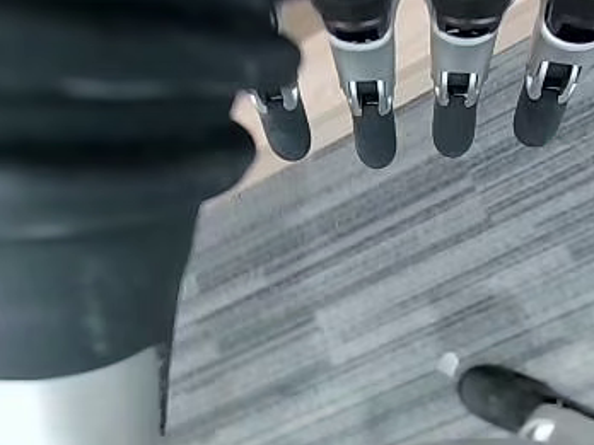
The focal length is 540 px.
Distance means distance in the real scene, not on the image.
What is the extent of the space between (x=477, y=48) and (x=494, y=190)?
1.694 ft

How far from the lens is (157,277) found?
67 mm

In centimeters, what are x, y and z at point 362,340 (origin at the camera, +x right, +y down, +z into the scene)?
(8.0, 14.4, 64.4)

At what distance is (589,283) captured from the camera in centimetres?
55.8

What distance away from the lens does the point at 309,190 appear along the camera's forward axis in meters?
0.730

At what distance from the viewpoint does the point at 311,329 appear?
673 millimetres

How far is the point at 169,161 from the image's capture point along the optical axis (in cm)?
5.7

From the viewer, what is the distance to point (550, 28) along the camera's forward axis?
131 millimetres

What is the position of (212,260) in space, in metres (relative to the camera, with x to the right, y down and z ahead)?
(-0.117, 0.053, 0.757)

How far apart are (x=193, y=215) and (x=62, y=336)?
20 mm

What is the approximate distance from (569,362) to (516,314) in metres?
0.075

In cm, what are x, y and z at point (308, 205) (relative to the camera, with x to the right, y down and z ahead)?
(1.5, -2.3, 72.3)

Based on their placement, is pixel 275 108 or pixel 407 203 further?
pixel 407 203

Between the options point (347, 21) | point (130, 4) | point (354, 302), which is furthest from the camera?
point (354, 302)

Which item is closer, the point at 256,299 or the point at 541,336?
the point at 541,336

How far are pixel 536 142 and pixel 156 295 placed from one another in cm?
16.0

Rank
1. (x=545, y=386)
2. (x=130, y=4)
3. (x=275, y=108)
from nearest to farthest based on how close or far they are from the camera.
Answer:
(x=130, y=4), (x=275, y=108), (x=545, y=386)

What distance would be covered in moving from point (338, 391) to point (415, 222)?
229 mm

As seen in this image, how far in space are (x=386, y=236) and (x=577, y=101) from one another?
276 millimetres

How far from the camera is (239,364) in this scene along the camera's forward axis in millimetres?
699

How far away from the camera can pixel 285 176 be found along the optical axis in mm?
749

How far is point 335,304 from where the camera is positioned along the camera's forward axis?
670mm

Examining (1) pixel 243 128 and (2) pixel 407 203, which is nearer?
(1) pixel 243 128
